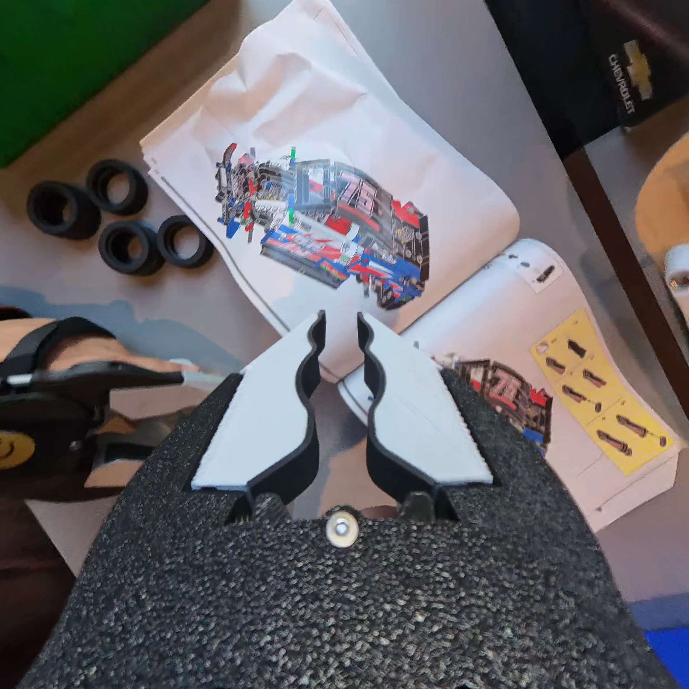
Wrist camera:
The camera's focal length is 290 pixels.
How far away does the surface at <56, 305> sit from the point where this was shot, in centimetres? Roughly 26.4 centimetres.
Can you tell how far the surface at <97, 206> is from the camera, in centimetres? Roughly 25.3 centimetres.
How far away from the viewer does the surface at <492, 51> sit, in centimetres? Roughly 23.7 centimetres.
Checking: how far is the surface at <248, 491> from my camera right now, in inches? Roughly 2.4 inches.
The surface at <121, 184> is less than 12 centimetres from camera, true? No.
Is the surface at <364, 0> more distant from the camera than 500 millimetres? No.
